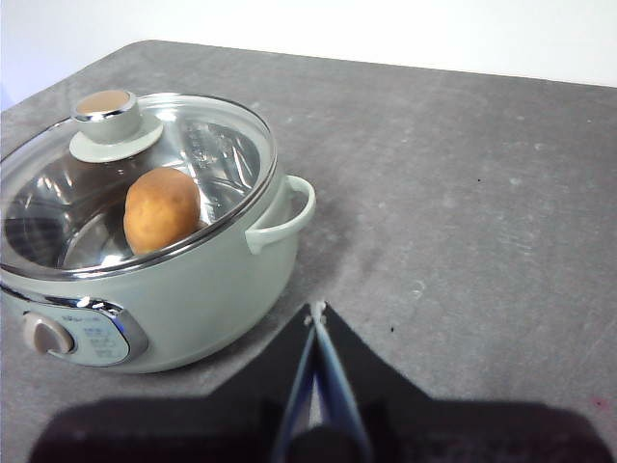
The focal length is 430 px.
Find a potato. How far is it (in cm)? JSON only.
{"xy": [162, 208], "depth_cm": 36.6}
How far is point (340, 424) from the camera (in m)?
0.091
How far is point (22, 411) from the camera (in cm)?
35.4
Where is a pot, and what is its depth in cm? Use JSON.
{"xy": [184, 280], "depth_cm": 29.5}
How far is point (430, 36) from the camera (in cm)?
71.8
